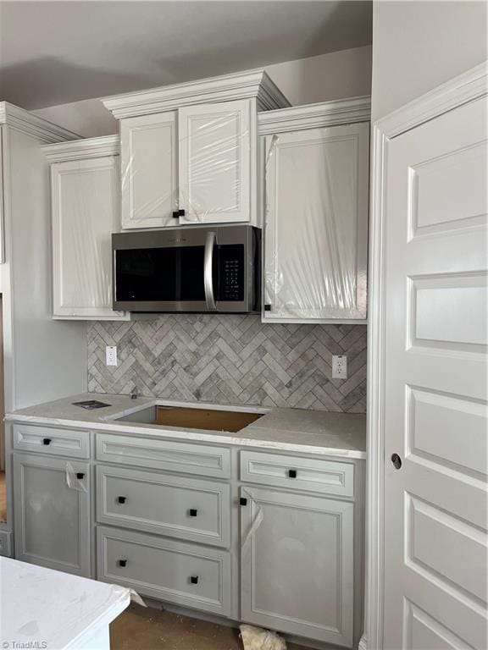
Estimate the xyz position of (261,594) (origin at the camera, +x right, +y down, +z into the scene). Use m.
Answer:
(0.07, 1.15, 2.12)

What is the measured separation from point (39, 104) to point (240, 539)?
2.93m

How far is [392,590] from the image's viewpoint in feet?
5.88

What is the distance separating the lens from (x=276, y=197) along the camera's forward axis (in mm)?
2340

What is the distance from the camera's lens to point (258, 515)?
2.11 metres

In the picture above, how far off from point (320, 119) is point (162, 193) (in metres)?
0.84

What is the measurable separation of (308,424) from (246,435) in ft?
1.12

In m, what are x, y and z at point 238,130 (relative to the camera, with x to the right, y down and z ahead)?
(-0.03, -0.90, 2.31)

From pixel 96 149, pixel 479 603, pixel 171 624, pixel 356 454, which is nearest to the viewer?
pixel 479 603

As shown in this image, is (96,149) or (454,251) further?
(96,149)

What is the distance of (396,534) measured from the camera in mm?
1773

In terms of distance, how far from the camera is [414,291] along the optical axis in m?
1.68

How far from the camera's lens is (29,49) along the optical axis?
8.28 ft

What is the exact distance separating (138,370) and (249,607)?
146 cm

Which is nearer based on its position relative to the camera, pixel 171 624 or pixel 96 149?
pixel 171 624

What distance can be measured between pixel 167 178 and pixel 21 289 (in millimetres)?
1024

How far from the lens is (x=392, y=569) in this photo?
1.79 meters

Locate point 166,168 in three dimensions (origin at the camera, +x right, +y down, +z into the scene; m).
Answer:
(-0.39, -0.78, 2.48)

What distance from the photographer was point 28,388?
109 inches

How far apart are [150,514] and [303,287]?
1278mm

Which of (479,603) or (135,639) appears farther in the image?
(135,639)

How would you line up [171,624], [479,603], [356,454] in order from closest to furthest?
[479,603] → [356,454] → [171,624]

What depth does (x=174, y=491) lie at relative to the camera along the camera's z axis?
2.27 metres
